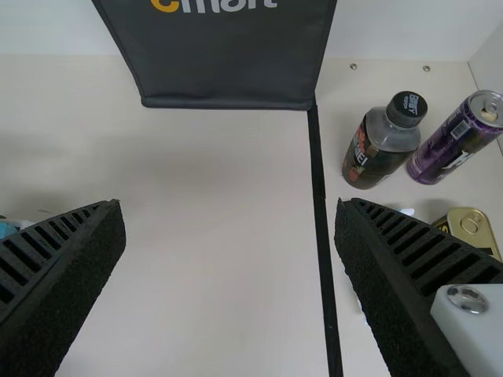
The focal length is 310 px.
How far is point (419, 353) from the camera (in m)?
0.06
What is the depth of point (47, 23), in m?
0.53
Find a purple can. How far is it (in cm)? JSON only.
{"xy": [475, 123], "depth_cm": 36.4}
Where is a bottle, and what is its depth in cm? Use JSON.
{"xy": [387, 137], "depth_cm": 37.1}
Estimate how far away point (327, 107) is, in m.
0.55
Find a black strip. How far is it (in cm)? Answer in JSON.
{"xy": [315, 141], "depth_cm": 52.0}
